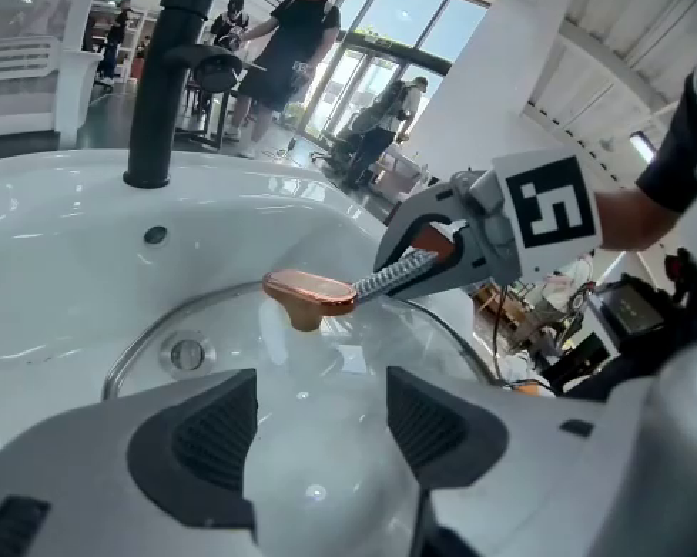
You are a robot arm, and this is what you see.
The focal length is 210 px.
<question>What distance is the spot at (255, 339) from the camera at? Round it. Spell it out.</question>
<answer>Twenty-five centimetres.</answer>
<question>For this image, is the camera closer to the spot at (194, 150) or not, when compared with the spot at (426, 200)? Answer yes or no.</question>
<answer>No.</answer>
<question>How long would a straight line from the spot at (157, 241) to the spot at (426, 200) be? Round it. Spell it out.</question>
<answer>Twenty-five centimetres.</answer>
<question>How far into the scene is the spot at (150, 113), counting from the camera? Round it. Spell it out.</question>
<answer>Ten centimetres.</answer>
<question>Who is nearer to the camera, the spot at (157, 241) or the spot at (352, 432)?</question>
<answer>The spot at (157, 241).</answer>
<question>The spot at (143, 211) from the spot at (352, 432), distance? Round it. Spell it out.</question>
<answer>Thirty-one centimetres.</answer>
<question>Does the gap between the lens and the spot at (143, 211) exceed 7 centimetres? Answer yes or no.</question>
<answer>Yes.</answer>
